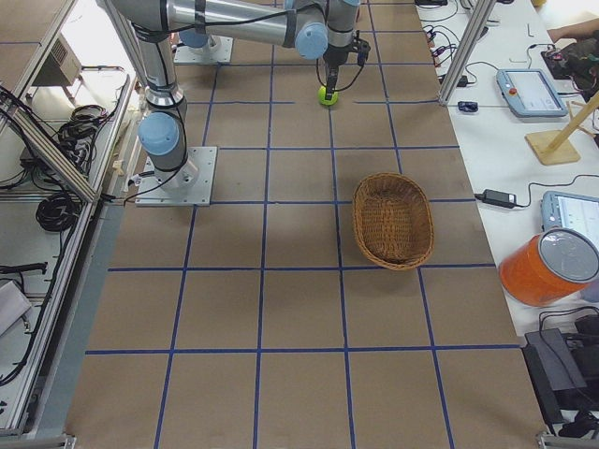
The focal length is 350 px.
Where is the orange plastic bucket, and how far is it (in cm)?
(552, 265), 92.2 cm
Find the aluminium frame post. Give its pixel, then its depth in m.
(479, 21), 1.102 m
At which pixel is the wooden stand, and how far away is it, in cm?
(552, 147), 136.7 cm
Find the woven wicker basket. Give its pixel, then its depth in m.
(393, 218), 1.129 m
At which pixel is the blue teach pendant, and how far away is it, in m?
(526, 93), 1.524 m
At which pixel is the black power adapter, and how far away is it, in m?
(498, 198), 1.254 m
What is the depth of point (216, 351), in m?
0.948
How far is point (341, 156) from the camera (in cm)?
128.3
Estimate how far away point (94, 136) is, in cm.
218.6
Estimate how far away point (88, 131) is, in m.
2.204
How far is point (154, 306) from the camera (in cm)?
100.9
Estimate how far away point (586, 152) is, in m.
1.383
